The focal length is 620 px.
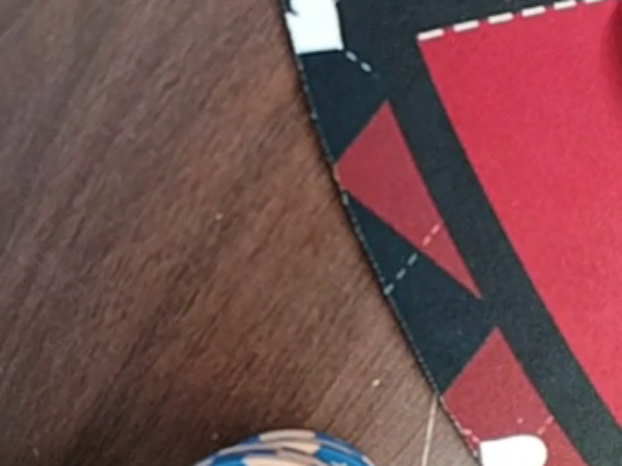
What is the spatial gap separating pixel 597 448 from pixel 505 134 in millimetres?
65

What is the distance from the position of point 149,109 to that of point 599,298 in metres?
0.096

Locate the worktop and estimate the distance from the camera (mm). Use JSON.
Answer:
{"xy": [26, 134], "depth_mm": 119}

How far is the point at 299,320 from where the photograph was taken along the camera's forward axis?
116 mm

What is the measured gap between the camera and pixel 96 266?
11.7cm

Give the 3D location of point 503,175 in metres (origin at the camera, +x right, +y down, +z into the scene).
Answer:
(0.037, -0.011, 0.114)

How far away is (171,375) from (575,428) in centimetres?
8.0

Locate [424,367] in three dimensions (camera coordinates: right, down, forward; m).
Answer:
(0.021, 0.025, 0.113)

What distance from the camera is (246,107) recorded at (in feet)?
0.387

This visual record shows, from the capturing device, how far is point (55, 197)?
0.118 m

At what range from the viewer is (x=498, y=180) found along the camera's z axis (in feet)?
0.373

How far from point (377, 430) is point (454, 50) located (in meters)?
0.075

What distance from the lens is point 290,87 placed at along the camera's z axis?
11.8cm

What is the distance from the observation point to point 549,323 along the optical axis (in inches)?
4.41

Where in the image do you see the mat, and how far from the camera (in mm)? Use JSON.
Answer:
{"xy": [538, 320], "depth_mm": 112}

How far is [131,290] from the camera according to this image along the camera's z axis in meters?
0.117
